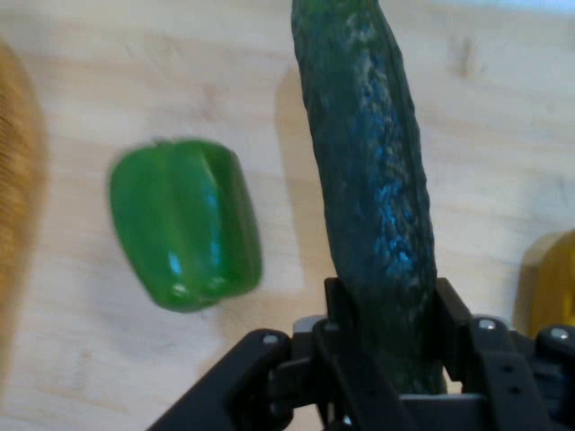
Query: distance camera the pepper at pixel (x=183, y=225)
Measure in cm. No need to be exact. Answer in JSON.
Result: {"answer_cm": 25}
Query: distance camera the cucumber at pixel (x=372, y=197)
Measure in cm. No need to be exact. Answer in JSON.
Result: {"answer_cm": 16}
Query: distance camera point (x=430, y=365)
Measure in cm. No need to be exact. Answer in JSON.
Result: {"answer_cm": 16}
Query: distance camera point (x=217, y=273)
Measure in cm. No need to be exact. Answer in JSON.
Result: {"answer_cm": 25}
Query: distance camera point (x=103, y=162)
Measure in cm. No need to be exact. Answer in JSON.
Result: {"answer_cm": 32}
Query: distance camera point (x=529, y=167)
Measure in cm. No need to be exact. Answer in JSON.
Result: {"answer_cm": 28}
